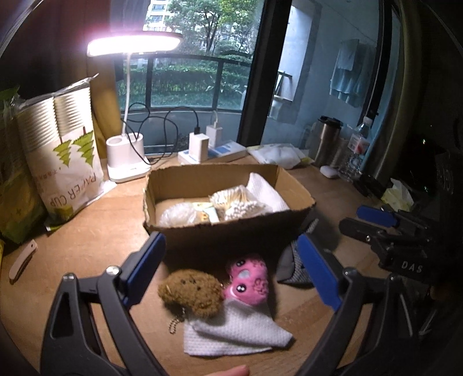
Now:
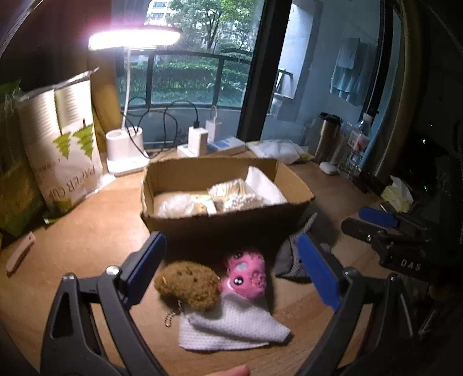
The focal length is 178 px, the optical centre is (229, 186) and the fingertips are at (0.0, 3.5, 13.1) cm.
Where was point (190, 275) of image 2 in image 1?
[194, 283]
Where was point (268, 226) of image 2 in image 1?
[270, 232]
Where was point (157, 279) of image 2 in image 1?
[161, 287]
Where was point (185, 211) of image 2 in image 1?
[188, 220]
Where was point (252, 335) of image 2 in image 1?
[255, 340]
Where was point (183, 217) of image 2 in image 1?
[185, 226]
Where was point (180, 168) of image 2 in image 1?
[181, 175]
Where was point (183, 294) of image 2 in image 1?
[187, 302]
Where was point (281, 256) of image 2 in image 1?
[283, 263]
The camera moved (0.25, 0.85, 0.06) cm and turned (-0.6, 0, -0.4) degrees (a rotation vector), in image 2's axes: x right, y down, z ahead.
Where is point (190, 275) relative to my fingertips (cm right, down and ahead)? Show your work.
In image 1: (194, 283)
Lens distortion: too large to triangulate
Depth ~ 17.4 cm
Right of the camera ~ -4.2 cm
Down from the camera ~ 9.8 cm
Offset = (right, down, depth) - fingertips = (-4.2, 9.8, 17.4) - (0.0, 3.5, 13.1) = (-4.2, 6.3, 4.3) cm
Between the fingers? no
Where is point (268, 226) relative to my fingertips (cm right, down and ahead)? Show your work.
In image 1: (270, 232)
Lens distortion: small
Corrected for the turn = (270, 232) rotated by (0.6, 0, 0.4) degrees = (270, 230)
Shift in y = 230 - 226 = 4 px, too small to triangulate
Depth ~ 28.1 cm
Right of the camera ~ 6.4 cm
Down from the camera ~ 6.5 cm
Offset = (right, down, depth) - fingertips = (6.4, 6.5, 28.1) - (0.0, 3.5, 13.1) = (6.4, 3.0, 15.0) cm
Between the fingers? no
